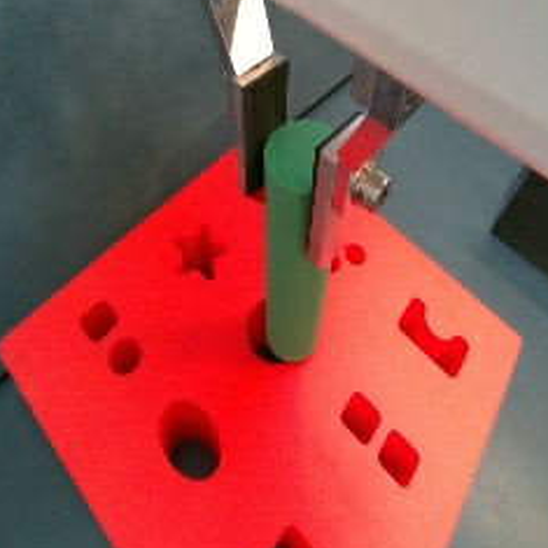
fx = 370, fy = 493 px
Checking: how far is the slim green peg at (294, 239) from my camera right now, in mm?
148 millimetres
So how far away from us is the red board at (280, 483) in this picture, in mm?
184 millimetres
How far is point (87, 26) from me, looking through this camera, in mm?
263 millimetres
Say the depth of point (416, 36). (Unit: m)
0.065 metres
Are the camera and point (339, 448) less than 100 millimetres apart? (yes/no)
No
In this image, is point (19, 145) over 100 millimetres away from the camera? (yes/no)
Yes
